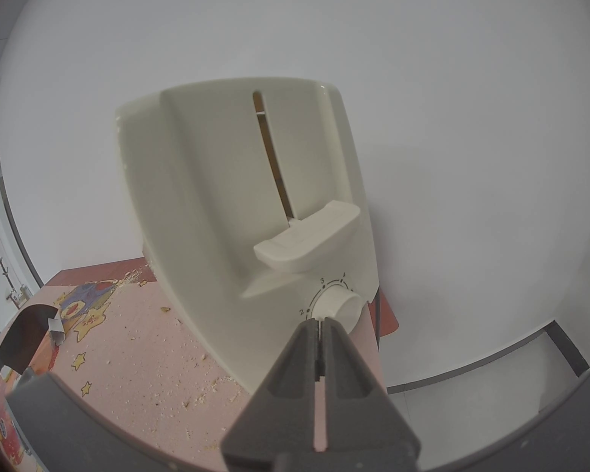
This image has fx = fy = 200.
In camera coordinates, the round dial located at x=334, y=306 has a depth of 9.8 cm.
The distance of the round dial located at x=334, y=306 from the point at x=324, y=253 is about 3.6 cm.
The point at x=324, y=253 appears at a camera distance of 8.0 cm.
